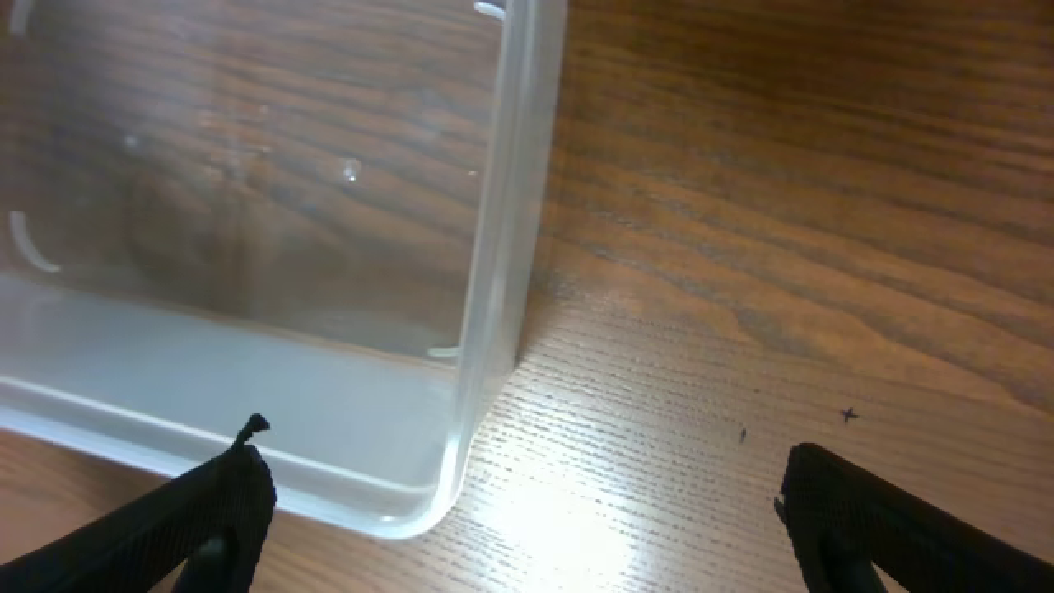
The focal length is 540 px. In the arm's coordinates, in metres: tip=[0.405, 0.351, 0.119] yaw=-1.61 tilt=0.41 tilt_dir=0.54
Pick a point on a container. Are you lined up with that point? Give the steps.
Container: at (275, 154)
Where the gripper would land: (597, 353)
Offset right in the picture ≈ -0.148 m
Offset up in the picture ≈ 0.085 m
Picture right, in the arm's axes = (cos(yaw), sin(yaw)) = (cos(-1.61), sin(-1.61)) = (-0.039, -0.999)
Picture up, in the arm's axes = (-sin(yaw), cos(yaw)) = (0.999, -0.039)
Move = offset right × picture right + offset up × picture up = -0.148 × (-0.039, -0.999) + 0.085 × (0.999, -0.039) = (0.091, 0.145) m
Goal = tip + move = (0.405, 0.351) + (0.091, 0.145) = (0.496, 0.496) m
Length of the move = √(0.091² + 0.145²) = 0.171 m
Lined up (within 0.02 m)? 0.171 ≥ 0.02, so no
